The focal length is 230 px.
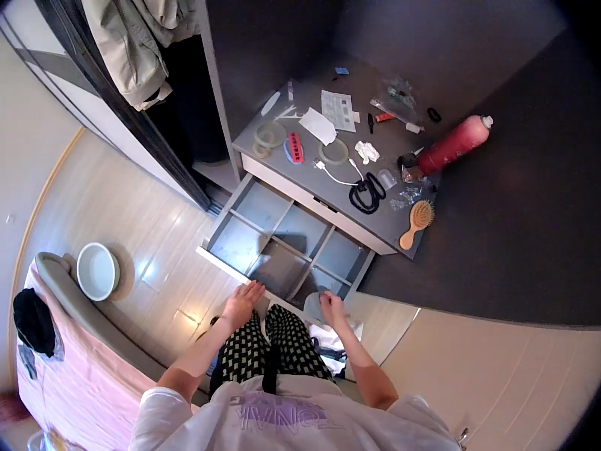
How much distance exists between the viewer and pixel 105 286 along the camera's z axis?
1.084 m

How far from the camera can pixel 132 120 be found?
0.442m

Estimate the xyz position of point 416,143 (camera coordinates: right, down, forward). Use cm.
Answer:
(32.2, -22.4, 55.3)

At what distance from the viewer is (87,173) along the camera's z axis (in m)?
1.177

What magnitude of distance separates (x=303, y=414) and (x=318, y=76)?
72.5cm

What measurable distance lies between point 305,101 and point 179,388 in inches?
26.69

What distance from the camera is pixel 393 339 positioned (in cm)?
139.4

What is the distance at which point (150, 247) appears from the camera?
126.5 cm

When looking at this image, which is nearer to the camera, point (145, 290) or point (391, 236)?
point (391, 236)

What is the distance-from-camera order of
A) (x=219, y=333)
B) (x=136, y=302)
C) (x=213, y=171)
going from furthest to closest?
1. (x=136, y=302)
2. (x=213, y=171)
3. (x=219, y=333)

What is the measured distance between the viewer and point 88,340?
772 millimetres

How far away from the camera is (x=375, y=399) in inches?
15.19

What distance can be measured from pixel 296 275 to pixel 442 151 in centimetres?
54.5

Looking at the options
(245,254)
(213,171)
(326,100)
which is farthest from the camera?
(213,171)

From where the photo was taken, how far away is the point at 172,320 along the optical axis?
1.231m

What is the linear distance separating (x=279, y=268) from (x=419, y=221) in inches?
16.91

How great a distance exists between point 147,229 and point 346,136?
1368 mm

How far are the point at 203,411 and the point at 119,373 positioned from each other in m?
1.186

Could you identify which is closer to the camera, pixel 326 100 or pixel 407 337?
pixel 326 100

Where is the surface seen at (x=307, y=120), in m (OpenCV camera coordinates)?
(0.020, -0.242, 0.500)

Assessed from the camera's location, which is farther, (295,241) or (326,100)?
(295,241)

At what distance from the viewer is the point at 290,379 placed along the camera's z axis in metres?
0.463

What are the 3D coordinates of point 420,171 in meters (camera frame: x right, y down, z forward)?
(0.298, -0.133, 0.507)
